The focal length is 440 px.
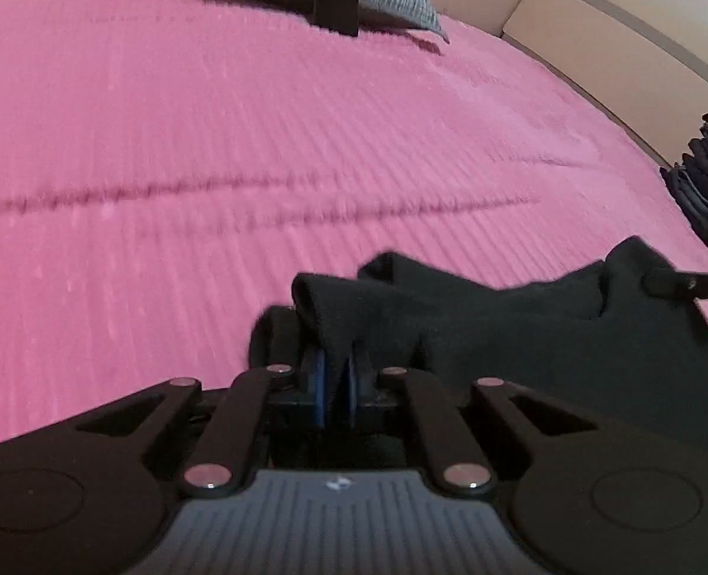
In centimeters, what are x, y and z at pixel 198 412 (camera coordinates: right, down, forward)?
(-3.3, 2.7, 8.8)

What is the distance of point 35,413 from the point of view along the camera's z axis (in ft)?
0.41

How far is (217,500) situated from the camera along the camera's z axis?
0.06m

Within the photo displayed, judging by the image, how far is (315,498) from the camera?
0.204 feet

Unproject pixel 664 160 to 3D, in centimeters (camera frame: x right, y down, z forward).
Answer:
(89.9, -34.5, 101.0)

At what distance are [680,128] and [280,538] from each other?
1.39 m

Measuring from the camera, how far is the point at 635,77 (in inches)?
41.41

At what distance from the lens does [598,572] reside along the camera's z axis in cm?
4.2

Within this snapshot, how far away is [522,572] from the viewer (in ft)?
0.15

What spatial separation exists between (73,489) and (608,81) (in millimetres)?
1536

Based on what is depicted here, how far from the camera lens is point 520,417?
0.08 metres

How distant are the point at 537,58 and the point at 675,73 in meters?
0.55

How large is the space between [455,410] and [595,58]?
1.53m

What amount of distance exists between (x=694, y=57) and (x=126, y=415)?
1.48 meters

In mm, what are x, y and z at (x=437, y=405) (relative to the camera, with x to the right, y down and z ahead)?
(17, 25, 90)

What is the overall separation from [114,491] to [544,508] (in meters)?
0.07

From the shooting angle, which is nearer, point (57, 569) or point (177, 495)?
point (57, 569)

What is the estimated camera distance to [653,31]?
0.97 metres

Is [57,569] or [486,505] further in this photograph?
[486,505]

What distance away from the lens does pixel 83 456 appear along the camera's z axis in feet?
0.21
